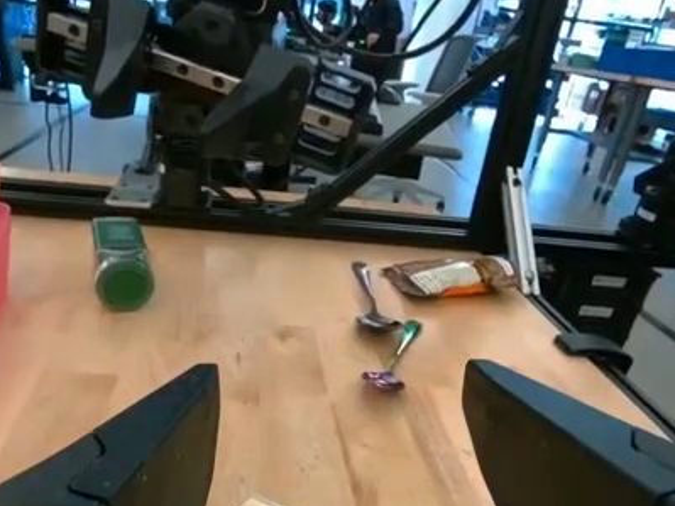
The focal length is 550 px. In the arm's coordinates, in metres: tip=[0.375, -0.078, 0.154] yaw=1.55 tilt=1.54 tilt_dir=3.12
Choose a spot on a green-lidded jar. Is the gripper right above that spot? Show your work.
Green-lidded jar: at (122, 264)
Going straight down, the gripper lands: below the image
Error right in the image ≈ -0.127 m
Error up in the image ≈ 0.301 m
Image right, in the arm's axes = (cos(yaw), sin(yaw)) = (cos(1.55), sin(1.55)) = (0.021, 1.000)
Image up, in the arm's axes = (-sin(yaw), cos(yaw)) = (-1.000, 0.021)
Move = error right · image right + error up · image up = -0.127 · (0.021, 1.000) + 0.301 · (-1.000, 0.021) = (-0.304, -0.121) m
Target = tip + move = (0.375, -0.078) + (-0.304, -0.121) = (0.071, -0.199) m
Length of the move = √((-0.304)² + (-0.121)²) = 0.327 m
Lined up (within 0.02 m)? 0.327 ≥ 0.02, so no
